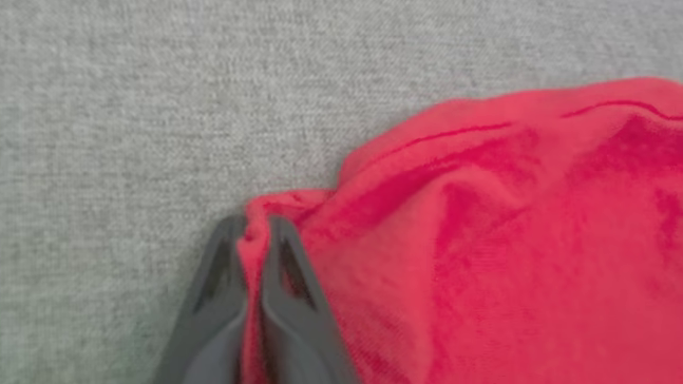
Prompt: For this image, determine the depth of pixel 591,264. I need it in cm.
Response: Approx. 12.7cm

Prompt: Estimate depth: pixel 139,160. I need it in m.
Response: Approx. 0.097m

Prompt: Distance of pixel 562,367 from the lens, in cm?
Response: Approx. 11.5cm

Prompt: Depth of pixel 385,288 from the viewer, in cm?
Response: Approx. 9.5cm

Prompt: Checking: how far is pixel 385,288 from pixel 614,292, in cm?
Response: Approx. 6.3cm

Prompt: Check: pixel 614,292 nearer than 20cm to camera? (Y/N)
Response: Y

